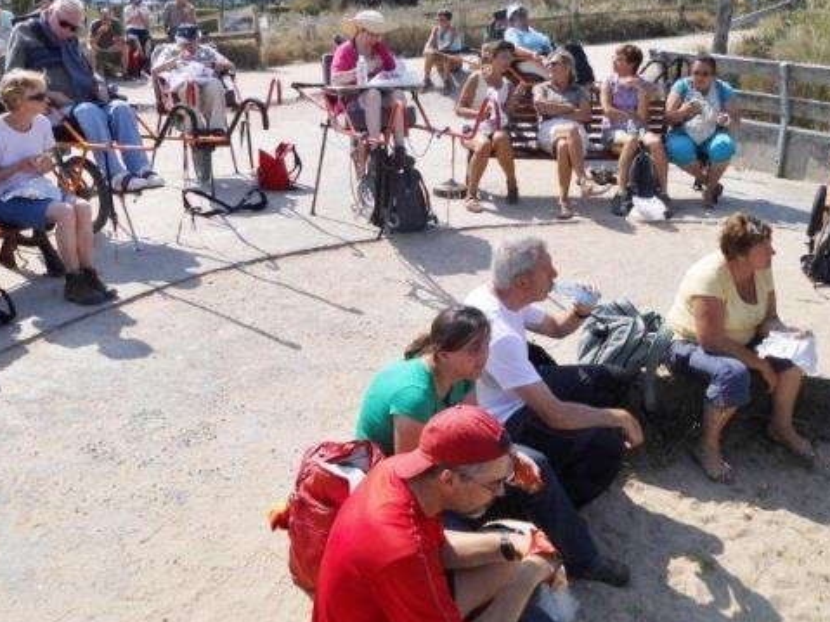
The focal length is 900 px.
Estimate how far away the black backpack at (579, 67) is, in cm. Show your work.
Edge pixels: (570, 41), (589, 87)
Physical size ≈ 44.4 cm
Size in pixels = √((589 - 570)² + (87 - 41)²) = 50 px
Depth = focal length × physical size / size in pixels = 900 × 44.4 / 50 = 799.2 cm
